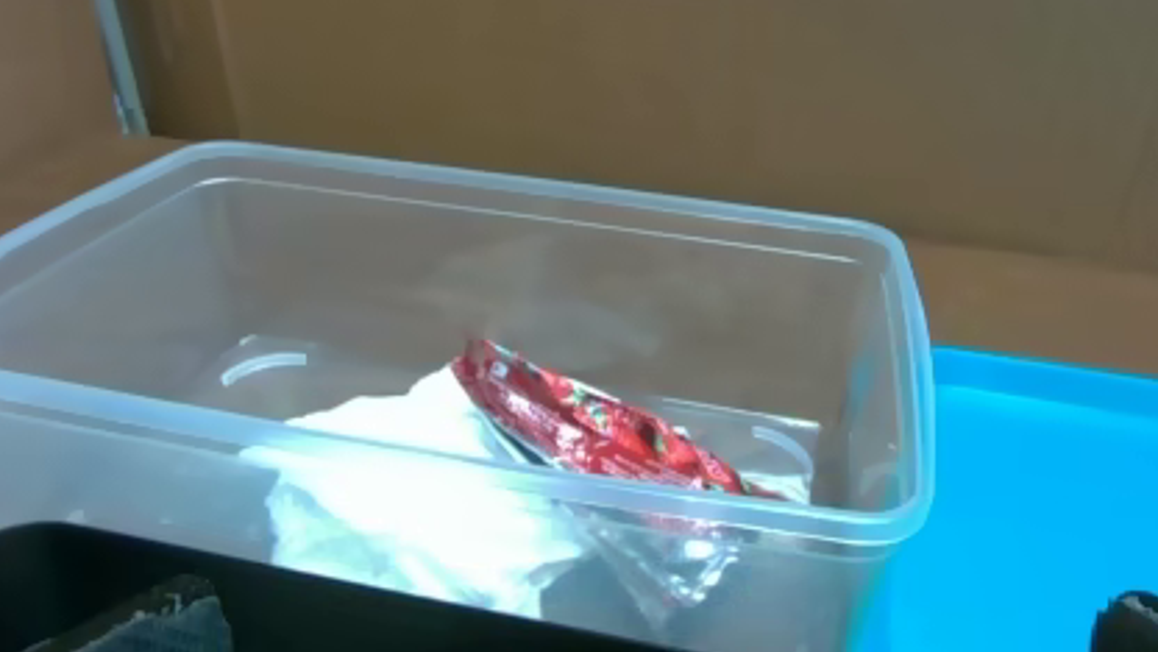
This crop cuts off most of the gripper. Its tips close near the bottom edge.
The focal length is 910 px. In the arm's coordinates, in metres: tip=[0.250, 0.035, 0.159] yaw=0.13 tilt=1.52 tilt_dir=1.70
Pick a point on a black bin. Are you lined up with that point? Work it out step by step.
Black bin: pixel (469, 639)
Spot straight below the gripper: below the image
Error right in the image: about -0.043 m
Error up in the image: about 0.110 m
Image right, in the arm's axes = (cos(yaw), sin(yaw)) = (cos(0.13), sin(0.13)) = (0.992, 0.130)
Image up, in the arm's axes = (-sin(yaw), cos(yaw)) = (-0.130, 0.992)
Move = error right * image right + error up * image up = -0.043 * (0.992, 0.130) + 0.110 * (-0.130, 0.992) = (-0.057, 0.104) m
Target = tip + move = (0.250, 0.035) + (-0.057, 0.104) = (0.193, 0.139) m
Distance to move = sqrt((-0.057)^2 + 0.104^2) = 0.119 m
Lined up (within 0.02 m)? 0.119 >= 0.02, so no
